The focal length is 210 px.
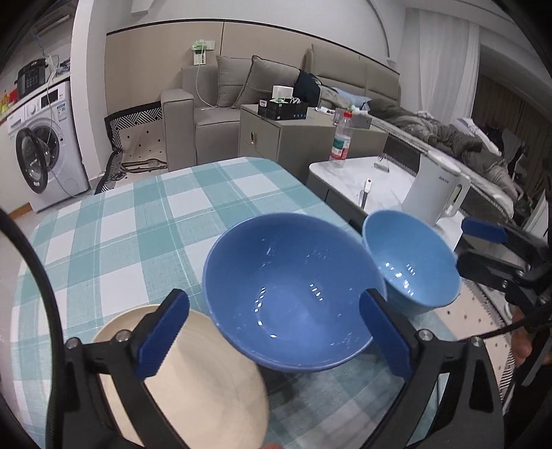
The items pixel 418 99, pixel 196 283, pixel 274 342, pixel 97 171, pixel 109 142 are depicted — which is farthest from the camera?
pixel 418 99

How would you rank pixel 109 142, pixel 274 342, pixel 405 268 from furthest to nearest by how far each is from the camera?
1. pixel 109 142
2. pixel 405 268
3. pixel 274 342

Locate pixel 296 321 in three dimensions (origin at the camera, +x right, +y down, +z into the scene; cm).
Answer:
(2.6, 10.5, 22.5)

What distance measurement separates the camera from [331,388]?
0.587ft

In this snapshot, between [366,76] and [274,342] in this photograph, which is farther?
[366,76]

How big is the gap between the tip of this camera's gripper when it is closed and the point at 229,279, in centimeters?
8.9

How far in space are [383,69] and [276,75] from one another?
6.897 feet

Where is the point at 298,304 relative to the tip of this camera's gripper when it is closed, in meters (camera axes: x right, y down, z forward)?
(0.029, 0.055, 0.109)

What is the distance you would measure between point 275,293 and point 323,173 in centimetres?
59.8

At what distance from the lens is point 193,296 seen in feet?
0.81

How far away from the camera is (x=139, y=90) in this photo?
1.23 m

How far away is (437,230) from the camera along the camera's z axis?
58.3 centimetres

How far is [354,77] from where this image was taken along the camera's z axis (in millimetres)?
1947

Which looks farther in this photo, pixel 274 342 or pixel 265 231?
pixel 265 231

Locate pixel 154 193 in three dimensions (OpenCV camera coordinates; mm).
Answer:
(-257, -76, 397)

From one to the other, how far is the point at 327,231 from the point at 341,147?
62.4 centimetres

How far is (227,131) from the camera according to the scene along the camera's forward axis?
1.19m

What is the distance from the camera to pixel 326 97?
1.35 metres

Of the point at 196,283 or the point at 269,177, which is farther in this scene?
the point at 269,177

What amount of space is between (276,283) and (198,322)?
10.4 cm

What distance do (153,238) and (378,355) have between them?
1.226 ft

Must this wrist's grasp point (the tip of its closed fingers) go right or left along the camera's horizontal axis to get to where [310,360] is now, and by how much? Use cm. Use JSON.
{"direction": "right", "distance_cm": 3.2}

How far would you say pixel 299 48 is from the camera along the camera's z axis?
5.179 feet

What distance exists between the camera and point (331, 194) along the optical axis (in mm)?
694

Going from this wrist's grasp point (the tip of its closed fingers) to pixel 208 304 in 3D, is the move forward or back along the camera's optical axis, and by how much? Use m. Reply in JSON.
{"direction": "forward", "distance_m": 0.021}

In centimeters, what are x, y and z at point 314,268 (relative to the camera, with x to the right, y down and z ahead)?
(4.9, 4.7, 25.1)

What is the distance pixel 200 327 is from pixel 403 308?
22.3 cm
